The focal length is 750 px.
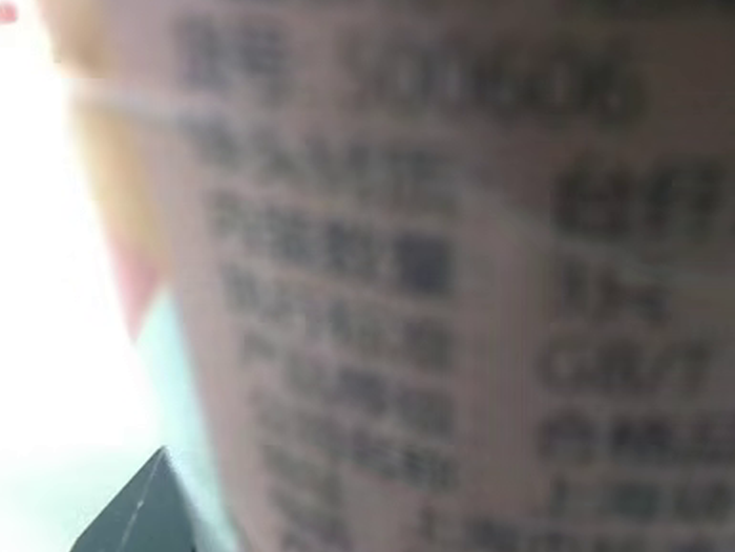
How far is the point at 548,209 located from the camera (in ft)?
0.154

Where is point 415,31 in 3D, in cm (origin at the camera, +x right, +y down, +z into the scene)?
(0.3, -1.5, 4.5)

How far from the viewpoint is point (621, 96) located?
0.142 ft

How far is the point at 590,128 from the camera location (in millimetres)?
44

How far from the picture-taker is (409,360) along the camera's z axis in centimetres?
5.3

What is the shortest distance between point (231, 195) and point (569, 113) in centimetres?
2.4

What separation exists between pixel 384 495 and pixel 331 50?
0.107 ft

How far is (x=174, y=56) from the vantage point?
0.051 meters

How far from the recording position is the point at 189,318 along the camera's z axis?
0.193ft

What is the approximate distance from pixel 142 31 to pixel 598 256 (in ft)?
0.111

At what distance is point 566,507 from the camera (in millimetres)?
54

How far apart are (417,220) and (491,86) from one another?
10mm

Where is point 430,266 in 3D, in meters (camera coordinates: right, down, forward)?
(0.004, -0.001, 0.051)

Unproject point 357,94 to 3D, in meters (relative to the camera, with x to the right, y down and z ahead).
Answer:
(-0.001, -0.011, 0.048)

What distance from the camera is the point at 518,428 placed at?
0.052 metres

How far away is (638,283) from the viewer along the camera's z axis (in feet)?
0.153

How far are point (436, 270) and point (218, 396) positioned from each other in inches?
0.85

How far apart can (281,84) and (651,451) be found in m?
0.036
